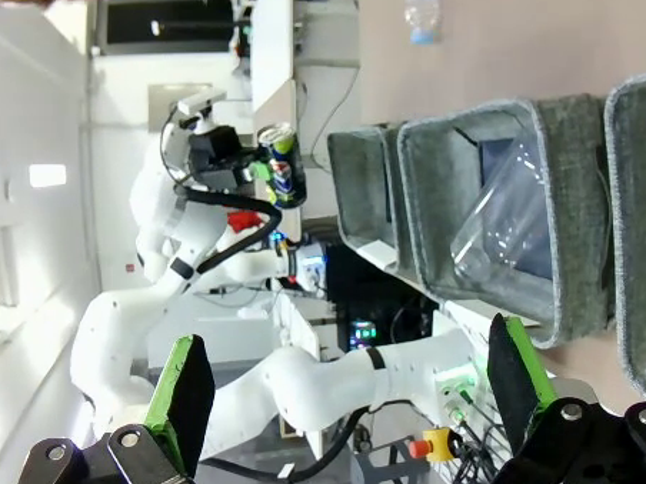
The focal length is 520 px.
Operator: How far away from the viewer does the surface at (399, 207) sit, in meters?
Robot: I'd estimate 0.731 meters.
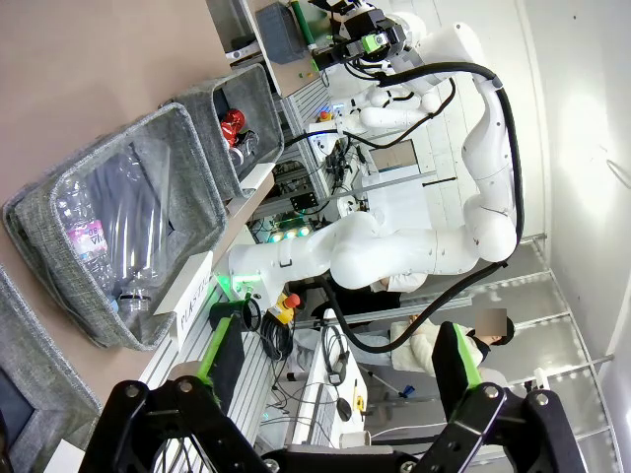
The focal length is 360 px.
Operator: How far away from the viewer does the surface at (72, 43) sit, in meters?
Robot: I'd estimate 0.381 meters.
